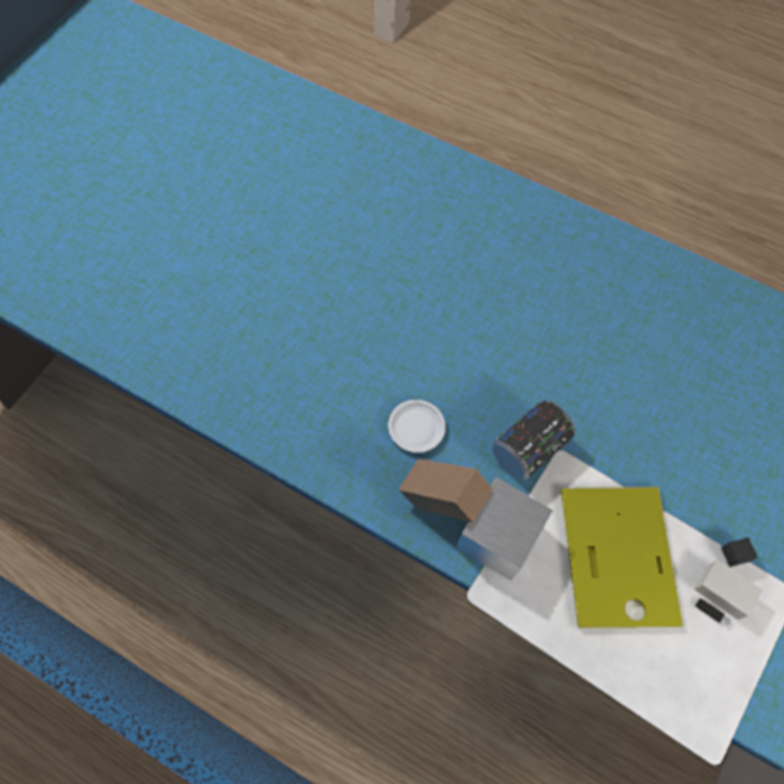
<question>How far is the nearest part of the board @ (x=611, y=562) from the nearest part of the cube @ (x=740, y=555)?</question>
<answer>7.9 cm.</answer>
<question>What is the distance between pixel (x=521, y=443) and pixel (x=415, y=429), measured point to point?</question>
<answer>17.2 cm.</answer>
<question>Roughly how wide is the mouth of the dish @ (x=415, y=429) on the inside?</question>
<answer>8.0 cm.</answer>
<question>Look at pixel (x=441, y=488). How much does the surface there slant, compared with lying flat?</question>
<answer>44 deg.</answer>
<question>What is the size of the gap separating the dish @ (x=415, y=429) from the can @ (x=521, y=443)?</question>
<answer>7.7 cm.</answer>
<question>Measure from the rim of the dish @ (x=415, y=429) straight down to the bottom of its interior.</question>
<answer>1.0 cm.</answer>
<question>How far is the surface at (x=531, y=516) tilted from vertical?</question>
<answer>90 deg.</answer>
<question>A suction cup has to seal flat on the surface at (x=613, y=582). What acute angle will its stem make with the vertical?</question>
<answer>0 deg.</answer>
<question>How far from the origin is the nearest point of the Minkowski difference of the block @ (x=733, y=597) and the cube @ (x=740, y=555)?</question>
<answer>1.5 cm.</answer>
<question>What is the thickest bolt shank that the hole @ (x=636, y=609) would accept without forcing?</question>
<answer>2.9 cm.</answer>
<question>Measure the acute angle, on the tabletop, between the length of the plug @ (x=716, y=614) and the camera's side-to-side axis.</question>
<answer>37 deg.</answer>
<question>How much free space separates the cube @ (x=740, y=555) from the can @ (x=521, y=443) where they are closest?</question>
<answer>26.2 cm.</answer>
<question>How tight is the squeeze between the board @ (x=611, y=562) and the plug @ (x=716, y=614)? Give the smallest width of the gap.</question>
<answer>2.4 cm.</answer>
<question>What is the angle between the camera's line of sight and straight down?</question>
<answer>26 deg.</answer>
